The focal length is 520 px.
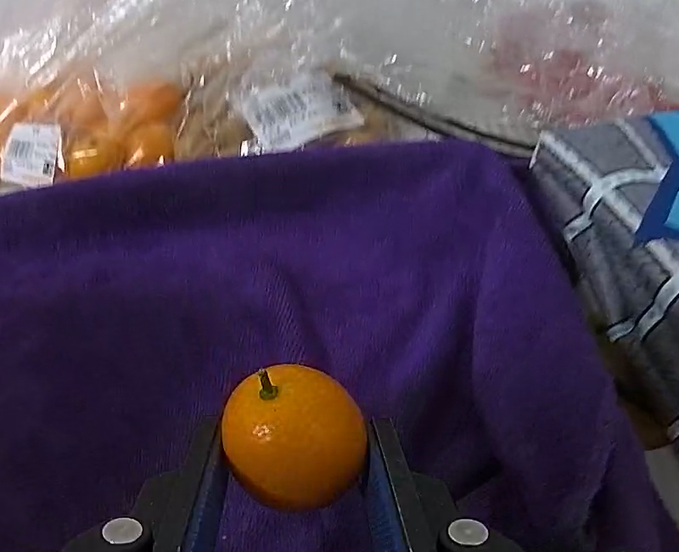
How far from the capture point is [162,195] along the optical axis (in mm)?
217

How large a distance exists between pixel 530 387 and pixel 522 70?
0.19 meters

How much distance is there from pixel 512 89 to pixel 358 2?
96 millimetres

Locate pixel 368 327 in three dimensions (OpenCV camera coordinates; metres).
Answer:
(0.011, 0.018, 0.187)

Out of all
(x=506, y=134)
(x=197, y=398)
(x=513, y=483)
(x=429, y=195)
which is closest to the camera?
(x=513, y=483)

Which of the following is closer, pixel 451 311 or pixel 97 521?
pixel 97 521

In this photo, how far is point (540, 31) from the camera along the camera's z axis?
0.27 meters

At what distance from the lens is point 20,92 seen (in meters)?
0.28

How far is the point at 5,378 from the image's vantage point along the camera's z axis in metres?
0.18

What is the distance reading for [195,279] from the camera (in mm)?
209

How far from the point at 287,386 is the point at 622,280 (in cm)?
12.2

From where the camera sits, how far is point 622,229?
153mm

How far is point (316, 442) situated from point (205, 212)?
0.14m

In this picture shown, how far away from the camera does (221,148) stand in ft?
0.78

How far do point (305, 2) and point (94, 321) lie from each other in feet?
0.66

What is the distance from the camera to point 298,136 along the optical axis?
236 millimetres

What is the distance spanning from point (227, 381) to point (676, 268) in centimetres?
15.4

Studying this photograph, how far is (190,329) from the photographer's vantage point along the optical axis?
7.61 inches

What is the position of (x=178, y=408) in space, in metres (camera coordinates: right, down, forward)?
(-0.055, 0.045, 0.169)

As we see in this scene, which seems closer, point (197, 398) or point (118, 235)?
point (197, 398)

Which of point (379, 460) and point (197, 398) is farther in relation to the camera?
point (197, 398)

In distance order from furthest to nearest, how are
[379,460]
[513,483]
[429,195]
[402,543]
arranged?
[429,195], [513,483], [379,460], [402,543]

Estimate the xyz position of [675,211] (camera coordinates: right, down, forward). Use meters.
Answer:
(0.119, -0.024, 0.156)
